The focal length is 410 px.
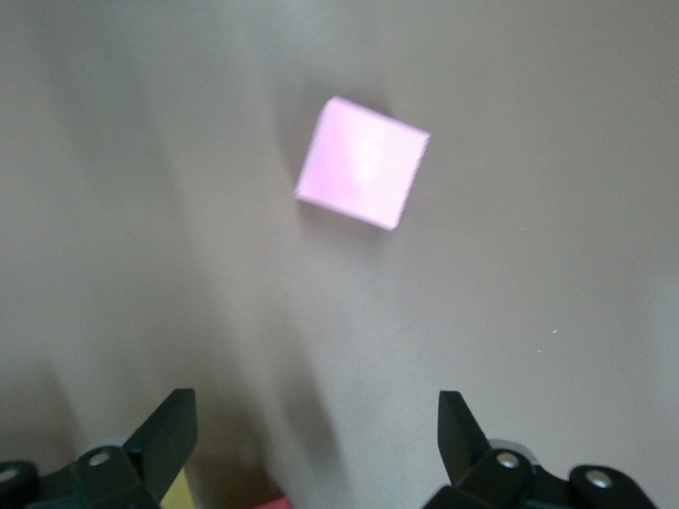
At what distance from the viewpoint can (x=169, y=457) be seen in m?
0.13

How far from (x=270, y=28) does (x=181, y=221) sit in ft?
0.48

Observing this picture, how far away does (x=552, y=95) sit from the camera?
312mm

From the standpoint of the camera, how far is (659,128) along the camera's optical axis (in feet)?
1.08

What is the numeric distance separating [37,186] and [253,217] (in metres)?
0.15

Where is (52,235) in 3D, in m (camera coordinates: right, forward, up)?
(-0.205, 0.287, 0.016)

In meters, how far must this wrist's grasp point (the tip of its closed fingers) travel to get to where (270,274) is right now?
0.16

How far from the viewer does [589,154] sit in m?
0.33

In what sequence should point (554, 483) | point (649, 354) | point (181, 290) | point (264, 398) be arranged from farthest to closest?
1. point (649, 354)
2. point (264, 398)
3. point (181, 290)
4. point (554, 483)

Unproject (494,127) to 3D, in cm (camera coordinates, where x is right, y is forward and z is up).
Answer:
(11.6, 31.1, 10.0)

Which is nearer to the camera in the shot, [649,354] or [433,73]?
[433,73]

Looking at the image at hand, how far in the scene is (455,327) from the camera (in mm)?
341

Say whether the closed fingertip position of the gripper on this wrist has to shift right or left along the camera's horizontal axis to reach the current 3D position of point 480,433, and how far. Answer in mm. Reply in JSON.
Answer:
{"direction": "right", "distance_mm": 51}

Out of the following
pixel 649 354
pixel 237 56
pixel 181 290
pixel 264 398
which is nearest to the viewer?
pixel 237 56

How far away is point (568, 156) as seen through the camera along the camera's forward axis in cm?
32.3

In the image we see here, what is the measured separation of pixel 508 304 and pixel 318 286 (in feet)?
0.53

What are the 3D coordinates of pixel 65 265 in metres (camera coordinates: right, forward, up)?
(-0.199, 0.292, -0.005)

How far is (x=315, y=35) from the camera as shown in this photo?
0.927ft

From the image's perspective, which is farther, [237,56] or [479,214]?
[479,214]

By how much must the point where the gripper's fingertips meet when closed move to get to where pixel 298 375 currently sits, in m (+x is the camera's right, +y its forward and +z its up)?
(-0.025, 0.167, -0.032)

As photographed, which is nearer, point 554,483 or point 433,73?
point 554,483

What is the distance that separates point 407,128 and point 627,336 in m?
0.29

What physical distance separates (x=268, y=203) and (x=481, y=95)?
0.18 metres

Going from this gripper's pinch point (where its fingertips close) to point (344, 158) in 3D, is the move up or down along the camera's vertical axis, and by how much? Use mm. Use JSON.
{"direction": "up", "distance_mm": 122}

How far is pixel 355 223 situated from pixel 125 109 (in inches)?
7.00

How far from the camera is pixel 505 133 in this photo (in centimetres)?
31.3

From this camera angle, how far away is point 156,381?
1.042 ft
